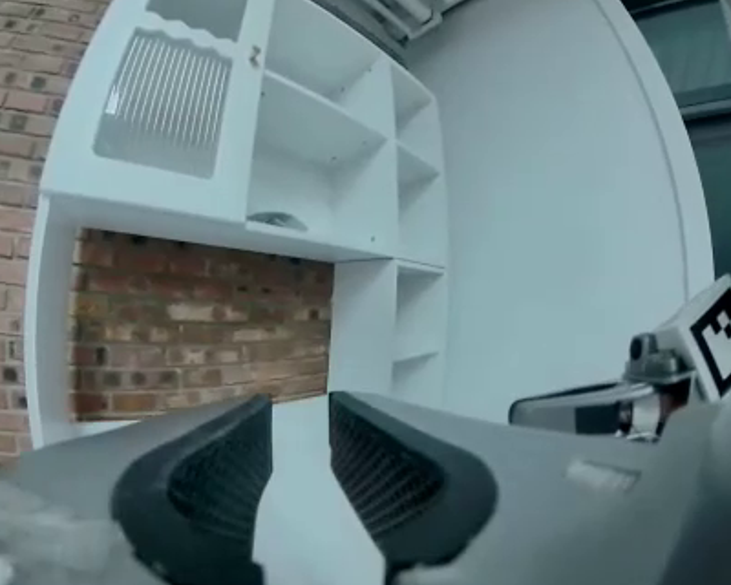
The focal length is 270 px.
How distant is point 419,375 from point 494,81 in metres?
1.265

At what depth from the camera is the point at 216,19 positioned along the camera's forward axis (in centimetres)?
30.3

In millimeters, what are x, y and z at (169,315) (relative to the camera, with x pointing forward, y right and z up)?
(549, -457, -69)

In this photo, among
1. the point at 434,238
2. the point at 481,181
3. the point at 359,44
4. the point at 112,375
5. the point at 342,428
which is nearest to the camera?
the point at 342,428

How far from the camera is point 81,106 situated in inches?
7.15

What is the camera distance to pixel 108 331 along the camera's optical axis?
1.458 ft

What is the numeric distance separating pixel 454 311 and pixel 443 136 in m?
0.811

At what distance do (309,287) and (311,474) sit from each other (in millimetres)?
519

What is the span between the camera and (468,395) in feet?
3.751

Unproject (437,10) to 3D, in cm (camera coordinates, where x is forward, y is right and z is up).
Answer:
(98.8, 46.2, 135.2)

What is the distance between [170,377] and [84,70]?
65.8cm

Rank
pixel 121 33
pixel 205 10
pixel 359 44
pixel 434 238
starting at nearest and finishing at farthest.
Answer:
pixel 121 33, pixel 205 10, pixel 359 44, pixel 434 238

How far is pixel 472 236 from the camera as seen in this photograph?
45.57 inches

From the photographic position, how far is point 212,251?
2.031 feet

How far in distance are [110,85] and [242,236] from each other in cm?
33.7

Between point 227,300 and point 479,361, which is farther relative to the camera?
point 479,361

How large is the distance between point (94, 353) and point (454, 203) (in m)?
1.367

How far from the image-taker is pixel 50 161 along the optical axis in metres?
0.168

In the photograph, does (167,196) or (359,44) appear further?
(359,44)

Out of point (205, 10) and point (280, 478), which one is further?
point (280, 478)

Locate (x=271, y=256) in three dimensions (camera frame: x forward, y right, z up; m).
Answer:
(0.750, -0.265, 0.099)

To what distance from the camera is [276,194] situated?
677mm

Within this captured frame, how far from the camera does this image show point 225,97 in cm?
33.6
